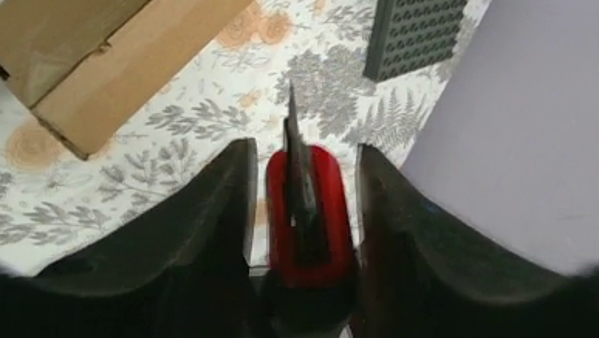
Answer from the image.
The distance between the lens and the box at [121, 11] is 30 cm.
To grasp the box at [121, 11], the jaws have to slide left.
